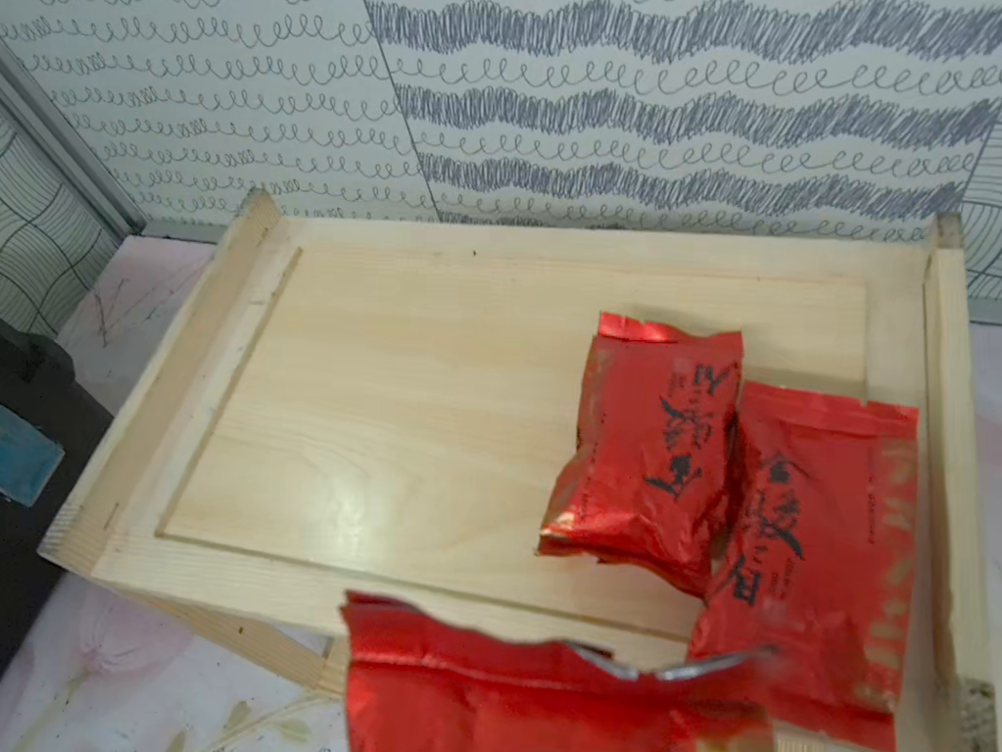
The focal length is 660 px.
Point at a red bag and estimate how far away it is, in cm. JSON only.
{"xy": [810, 594], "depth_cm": 17.6}
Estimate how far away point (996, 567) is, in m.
0.405
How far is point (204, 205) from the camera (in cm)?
68.9
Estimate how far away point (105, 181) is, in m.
0.692
